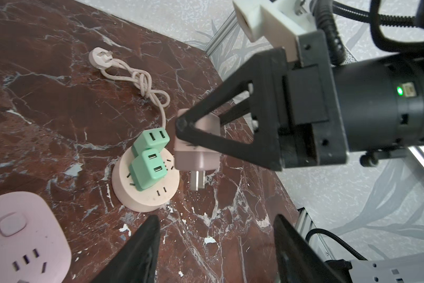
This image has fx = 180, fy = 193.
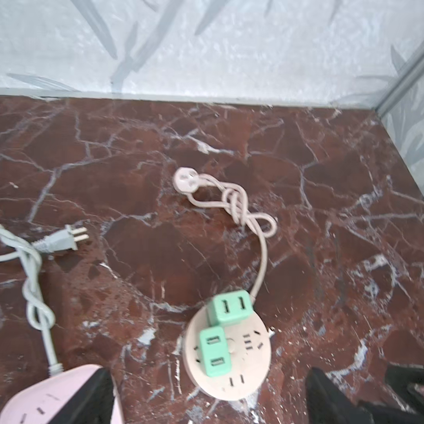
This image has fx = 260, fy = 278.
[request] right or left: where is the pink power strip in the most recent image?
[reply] Left.
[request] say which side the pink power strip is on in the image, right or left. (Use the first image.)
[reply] Left.
